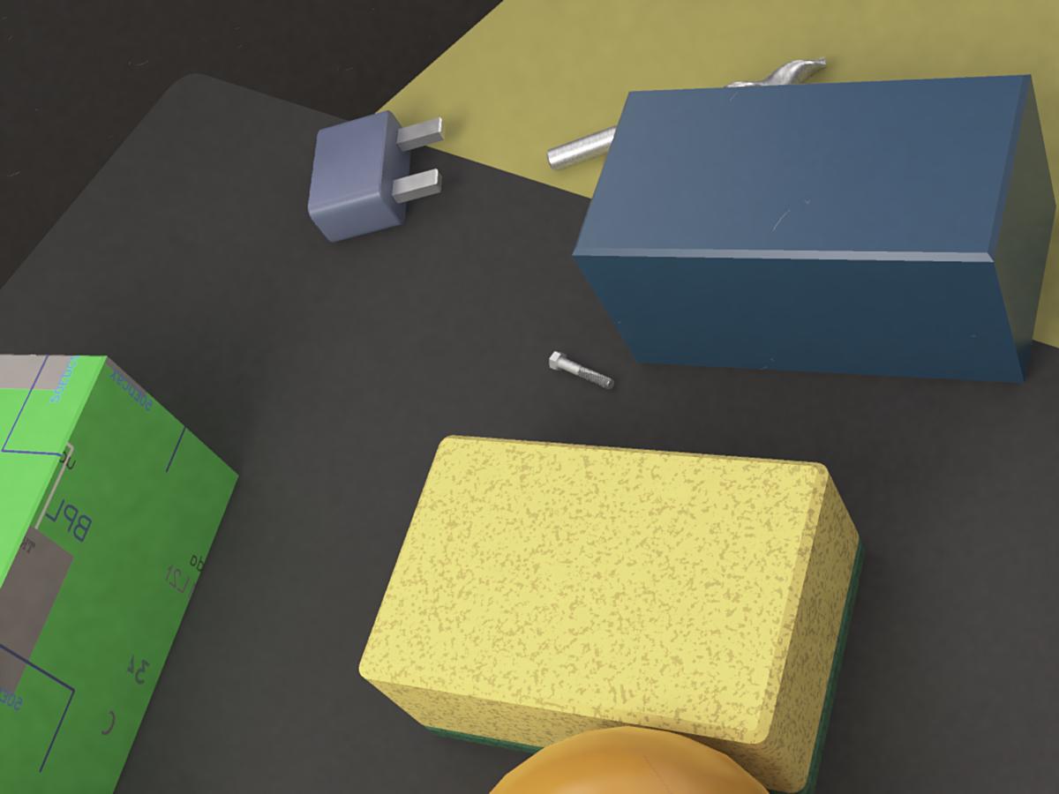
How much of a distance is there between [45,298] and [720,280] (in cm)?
27.3

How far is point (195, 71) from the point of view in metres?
0.727

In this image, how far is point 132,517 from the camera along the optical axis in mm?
409

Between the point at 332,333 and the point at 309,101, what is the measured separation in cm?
33.8

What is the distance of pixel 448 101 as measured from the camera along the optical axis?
0.503 metres

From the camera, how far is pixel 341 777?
1.250 feet

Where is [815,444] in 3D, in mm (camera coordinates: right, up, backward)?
(72, -12, -378)

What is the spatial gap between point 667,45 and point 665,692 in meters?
0.238

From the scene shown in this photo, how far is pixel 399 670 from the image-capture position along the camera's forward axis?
342mm

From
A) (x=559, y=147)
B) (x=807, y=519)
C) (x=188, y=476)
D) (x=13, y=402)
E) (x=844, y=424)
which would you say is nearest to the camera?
(x=807, y=519)

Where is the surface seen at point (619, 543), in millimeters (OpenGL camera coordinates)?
(20, -33, -337)

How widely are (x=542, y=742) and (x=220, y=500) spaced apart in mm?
139

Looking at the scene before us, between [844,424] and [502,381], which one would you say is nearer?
[844,424]

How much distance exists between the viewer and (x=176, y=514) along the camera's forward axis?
425mm

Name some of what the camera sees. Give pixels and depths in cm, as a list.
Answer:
- sponge (622,601): 32.9 cm
- bolt (579,370): 41.6 cm

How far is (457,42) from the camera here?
0.518 meters

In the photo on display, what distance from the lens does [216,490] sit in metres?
0.440

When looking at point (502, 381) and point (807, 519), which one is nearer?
point (807, 519)
